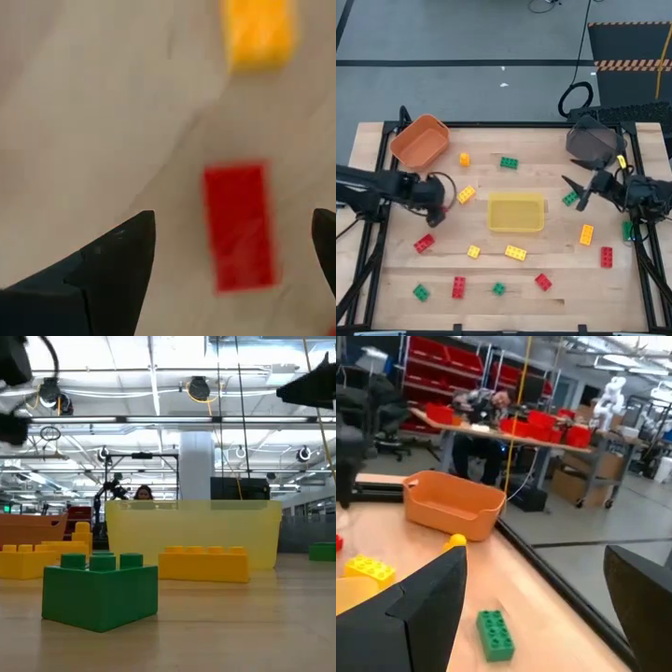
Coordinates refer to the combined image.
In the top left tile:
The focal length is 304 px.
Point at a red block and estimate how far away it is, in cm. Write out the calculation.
Pixel: (238, 227)
Endpoints: (233, 165), (245, 290)
Size in pixels = √((245 - 233)² + (290 - 165)²) = 126 px
True size ≈ 6.0 cm
Depth = focal length × true size / size in pixels = 304 × 6.0 / 126 = 14.5 cm
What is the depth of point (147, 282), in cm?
9.2
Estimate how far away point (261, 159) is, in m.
0.158
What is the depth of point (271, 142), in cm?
15.8
